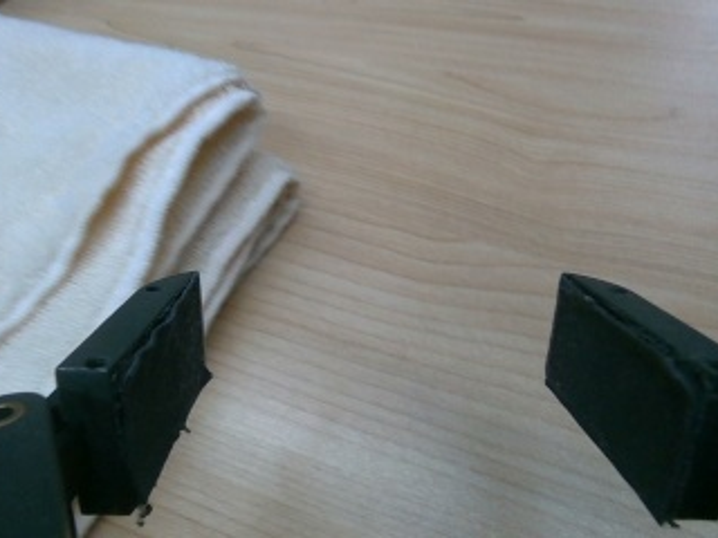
Along the camera's optical axis, how much farther is the spot at pixel 488,254 than the spot at pixel 70,292 in millimetres? Reply in plain English. That's about 48 mm.
Depth comparison between the spot at pixel 324,164 and the spot at pixel 63,344: which is farther? Reply in plain English. The more distant is the spot at pixel 324,164.
I need to know: is the spot at pixel 427,319 over 100 mm from the camera? yep
Depth reading at the spot at pixel 629,509 in millimetres? Reply in plain English. Approximately 121 mm.
Give me the range from the camera to the spot at pixel 512,406. Use millimetres. Reply in plain English. The spot at pixel 512,406 sits about 137 mm away.
